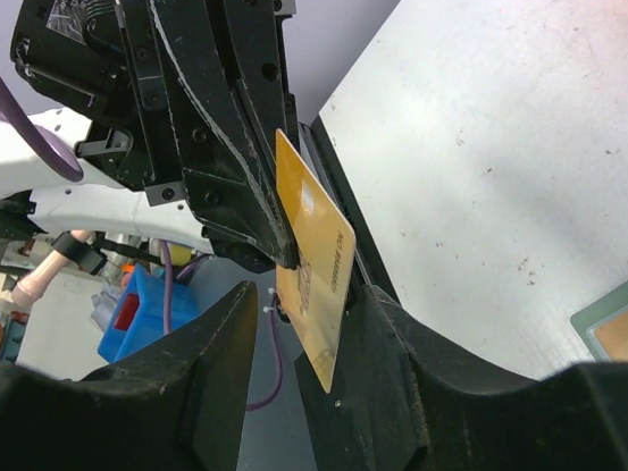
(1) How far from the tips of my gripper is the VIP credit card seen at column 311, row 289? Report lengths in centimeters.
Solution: 0.6 cm
